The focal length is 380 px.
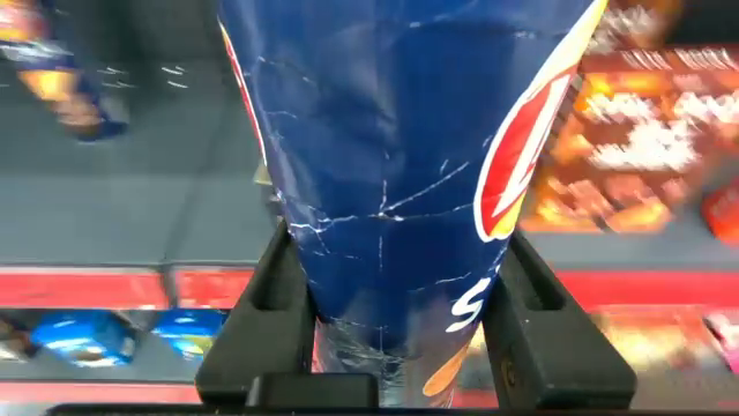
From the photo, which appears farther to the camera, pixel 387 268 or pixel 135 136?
pixel 135 136

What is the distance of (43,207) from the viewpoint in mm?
389

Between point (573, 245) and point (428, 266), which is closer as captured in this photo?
point (428, 266)

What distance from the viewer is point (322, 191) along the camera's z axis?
6.0cm

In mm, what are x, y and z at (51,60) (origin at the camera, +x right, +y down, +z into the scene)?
(-352, -165, 417)

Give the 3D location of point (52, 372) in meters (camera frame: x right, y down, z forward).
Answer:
(-0.579, 0.300, 0.692)

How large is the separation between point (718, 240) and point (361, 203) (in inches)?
18.56

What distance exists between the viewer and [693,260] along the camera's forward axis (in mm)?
361

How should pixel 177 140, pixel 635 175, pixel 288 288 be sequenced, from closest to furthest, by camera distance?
pixel 288 288
pixel 635 175
pixel 177 140

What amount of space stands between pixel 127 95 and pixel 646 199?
59.7 cm

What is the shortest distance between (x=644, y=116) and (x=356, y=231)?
31.5 centimetres

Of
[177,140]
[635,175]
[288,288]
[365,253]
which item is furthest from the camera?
[177,140]

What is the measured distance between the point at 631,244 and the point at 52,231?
0.57 meters

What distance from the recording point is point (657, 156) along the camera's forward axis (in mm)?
313

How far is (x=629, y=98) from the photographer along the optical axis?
0.27 m

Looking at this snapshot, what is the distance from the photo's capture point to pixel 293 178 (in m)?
0.06

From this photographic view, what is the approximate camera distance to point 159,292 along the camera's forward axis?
352 mm

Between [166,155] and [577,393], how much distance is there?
18.03 inches

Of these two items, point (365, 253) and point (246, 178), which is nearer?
point (365, 253)

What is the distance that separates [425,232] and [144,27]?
0.49 meters

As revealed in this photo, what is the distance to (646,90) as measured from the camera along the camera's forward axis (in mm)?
270

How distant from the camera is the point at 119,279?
342mm

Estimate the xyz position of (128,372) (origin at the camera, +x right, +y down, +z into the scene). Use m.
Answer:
(-0.443, 0.302, 0.696)
